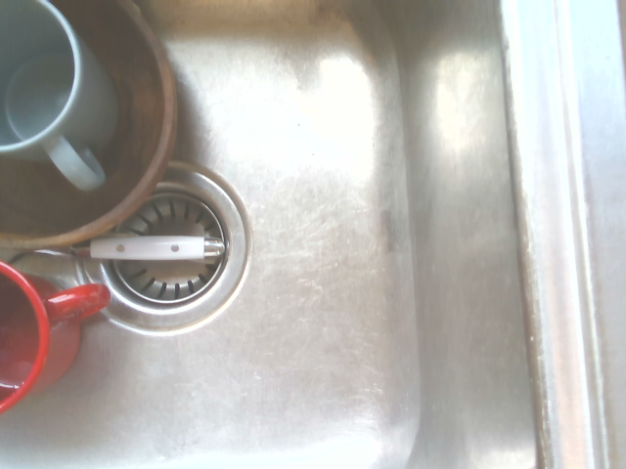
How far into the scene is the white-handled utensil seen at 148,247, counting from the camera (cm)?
39.8
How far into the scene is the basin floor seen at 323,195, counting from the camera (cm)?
39.9
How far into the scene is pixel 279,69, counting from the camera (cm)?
40.6
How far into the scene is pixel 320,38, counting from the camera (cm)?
40.7
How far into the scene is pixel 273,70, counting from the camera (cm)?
40.6
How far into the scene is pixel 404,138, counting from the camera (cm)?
39.0
